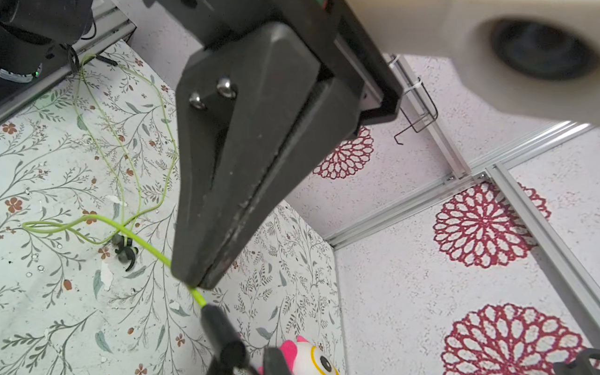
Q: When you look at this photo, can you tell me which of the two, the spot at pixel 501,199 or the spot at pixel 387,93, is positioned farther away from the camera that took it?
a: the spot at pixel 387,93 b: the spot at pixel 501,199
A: b
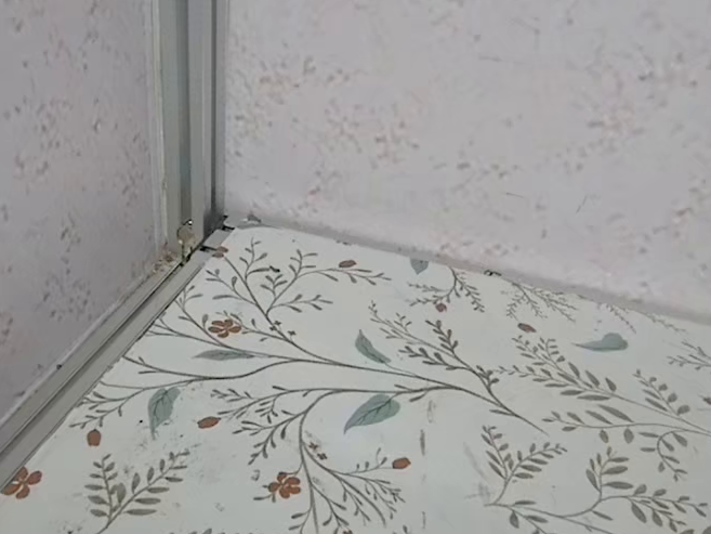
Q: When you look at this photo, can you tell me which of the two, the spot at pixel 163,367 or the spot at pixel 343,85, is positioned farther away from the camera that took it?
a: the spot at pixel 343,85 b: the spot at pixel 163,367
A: a
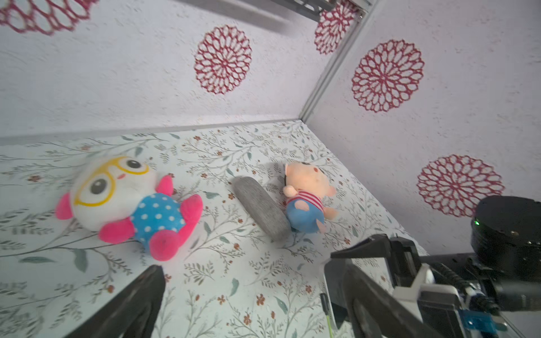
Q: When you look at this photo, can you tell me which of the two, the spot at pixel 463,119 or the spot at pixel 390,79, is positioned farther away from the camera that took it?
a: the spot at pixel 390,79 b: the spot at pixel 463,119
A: a
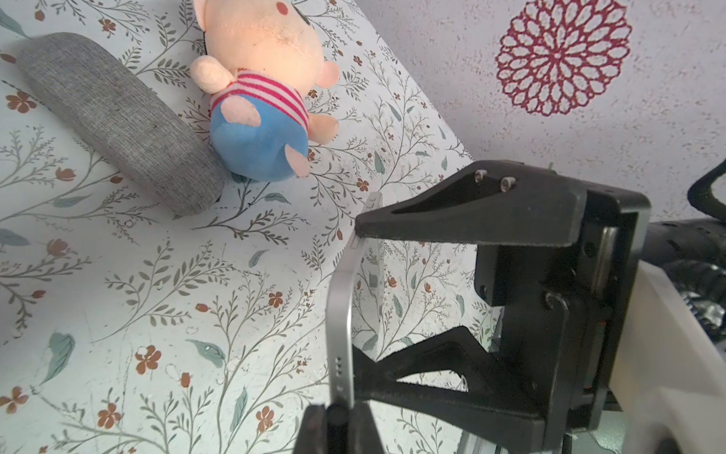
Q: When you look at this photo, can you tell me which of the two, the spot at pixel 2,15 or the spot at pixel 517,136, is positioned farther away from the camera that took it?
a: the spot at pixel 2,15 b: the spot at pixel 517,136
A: b
